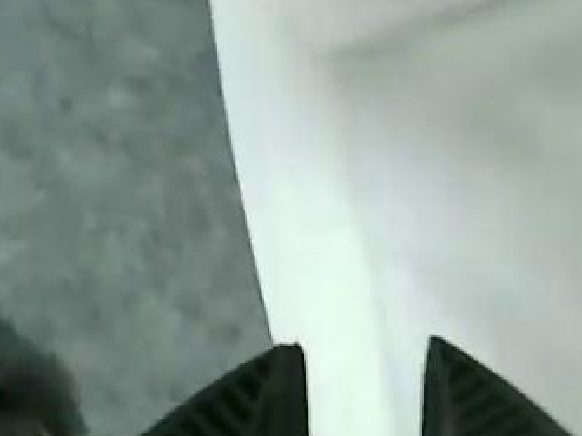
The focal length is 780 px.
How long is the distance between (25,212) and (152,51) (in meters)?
0.051

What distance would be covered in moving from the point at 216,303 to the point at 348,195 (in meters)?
0.042

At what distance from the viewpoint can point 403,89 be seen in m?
0.180

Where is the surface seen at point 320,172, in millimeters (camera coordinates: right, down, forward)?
(7, -11, 186)

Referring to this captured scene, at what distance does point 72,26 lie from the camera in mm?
192

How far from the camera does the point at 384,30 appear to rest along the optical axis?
0.179 m

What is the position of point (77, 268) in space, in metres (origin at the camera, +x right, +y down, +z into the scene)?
(-0.053, 0.013, 0.199)

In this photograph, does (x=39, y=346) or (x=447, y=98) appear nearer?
(x=447, y=98)

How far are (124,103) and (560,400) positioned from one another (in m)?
0.126

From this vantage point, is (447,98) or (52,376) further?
(52,376)

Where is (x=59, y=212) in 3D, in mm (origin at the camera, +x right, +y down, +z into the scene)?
(-56, -1, 198)

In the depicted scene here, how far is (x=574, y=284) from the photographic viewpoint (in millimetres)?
179

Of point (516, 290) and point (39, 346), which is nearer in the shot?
point (516, 290)

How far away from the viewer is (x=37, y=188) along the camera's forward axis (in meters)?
0.199

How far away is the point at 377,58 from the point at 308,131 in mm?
23

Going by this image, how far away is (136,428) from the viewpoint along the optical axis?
203mm

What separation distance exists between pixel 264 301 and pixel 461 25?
80 mm

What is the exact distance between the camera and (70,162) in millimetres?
196

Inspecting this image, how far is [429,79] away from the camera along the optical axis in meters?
0.178

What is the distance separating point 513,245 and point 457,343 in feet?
0.089

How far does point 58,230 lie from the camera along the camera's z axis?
0.653 feet
